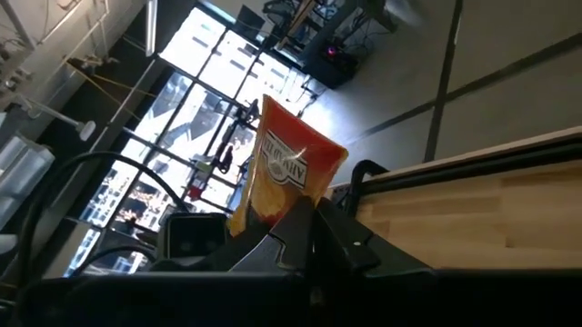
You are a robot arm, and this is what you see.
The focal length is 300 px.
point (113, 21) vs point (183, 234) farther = point (113, 21)
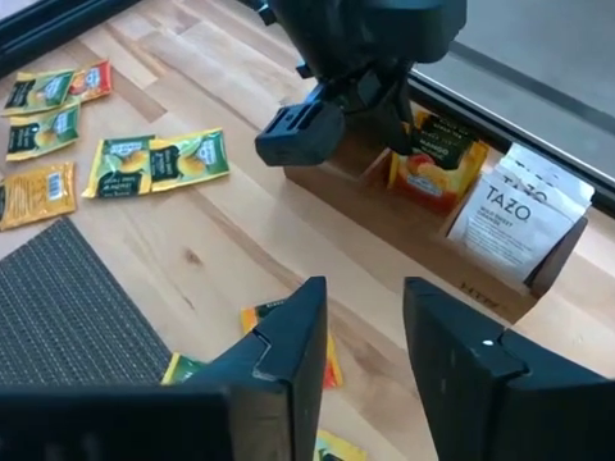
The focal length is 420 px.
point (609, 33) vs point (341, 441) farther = point (609, 33)
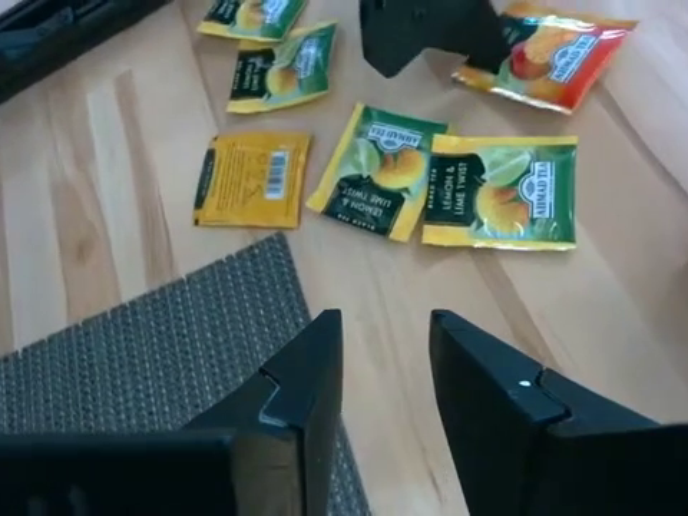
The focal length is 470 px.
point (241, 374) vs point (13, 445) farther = point (241, 374)
